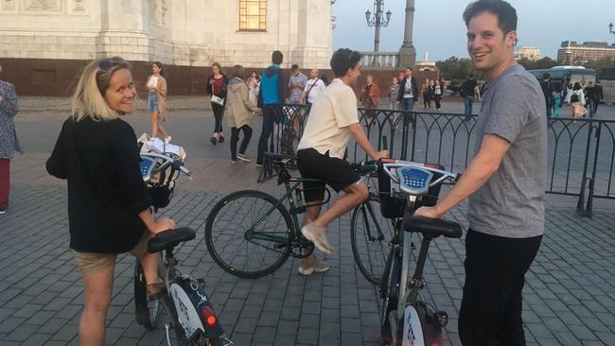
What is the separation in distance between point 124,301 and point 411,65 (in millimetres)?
27757

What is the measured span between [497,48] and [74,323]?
323 centimetres

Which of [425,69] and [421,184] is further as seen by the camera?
[425,69]

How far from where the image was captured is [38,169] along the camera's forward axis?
848cm

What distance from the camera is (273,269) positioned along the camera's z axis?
4.46m

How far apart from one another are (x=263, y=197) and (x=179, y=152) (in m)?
1.15

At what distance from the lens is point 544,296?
4.24 m

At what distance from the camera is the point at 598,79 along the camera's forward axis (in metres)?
43.7

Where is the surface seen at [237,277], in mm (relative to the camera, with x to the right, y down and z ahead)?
(-613, 910, 4488)

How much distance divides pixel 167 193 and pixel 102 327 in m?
0.84

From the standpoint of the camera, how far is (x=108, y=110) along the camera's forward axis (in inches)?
96.3

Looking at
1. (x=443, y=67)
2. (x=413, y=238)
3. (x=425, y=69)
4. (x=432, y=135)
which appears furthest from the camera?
(x=443, y=67)

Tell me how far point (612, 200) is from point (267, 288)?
5.74 meters

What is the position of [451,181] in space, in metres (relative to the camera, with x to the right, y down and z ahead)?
(0.95, 0.05, 3.40)

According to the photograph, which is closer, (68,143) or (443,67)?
(68,143)

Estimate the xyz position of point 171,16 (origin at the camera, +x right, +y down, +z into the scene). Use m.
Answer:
(-6.60, -7.61, 25.06)

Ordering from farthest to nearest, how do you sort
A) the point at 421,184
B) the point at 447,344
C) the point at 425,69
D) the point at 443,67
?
the point at 443,67 > the point at 425,69 > the point at 447,344 > the point at 421,184

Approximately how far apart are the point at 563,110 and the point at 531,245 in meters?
32.1

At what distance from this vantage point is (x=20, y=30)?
2091 cm

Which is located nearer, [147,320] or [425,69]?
[147,320]

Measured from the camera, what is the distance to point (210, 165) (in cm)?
926

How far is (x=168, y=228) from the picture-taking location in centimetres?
259

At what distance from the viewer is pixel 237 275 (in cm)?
446
